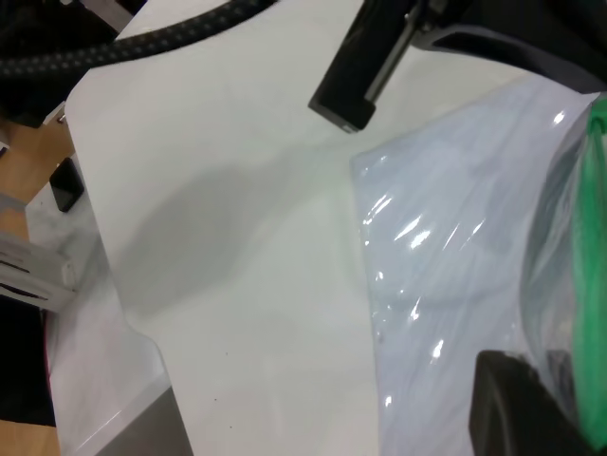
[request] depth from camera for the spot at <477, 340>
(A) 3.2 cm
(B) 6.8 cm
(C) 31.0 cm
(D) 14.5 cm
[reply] C
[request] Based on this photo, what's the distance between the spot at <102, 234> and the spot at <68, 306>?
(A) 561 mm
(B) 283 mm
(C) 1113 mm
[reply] A
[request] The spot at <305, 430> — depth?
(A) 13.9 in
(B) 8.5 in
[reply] A
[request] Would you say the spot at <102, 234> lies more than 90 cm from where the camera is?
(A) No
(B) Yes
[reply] A
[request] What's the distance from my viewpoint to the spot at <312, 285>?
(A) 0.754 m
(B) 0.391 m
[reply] B
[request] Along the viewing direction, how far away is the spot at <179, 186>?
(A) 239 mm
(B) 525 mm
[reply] B
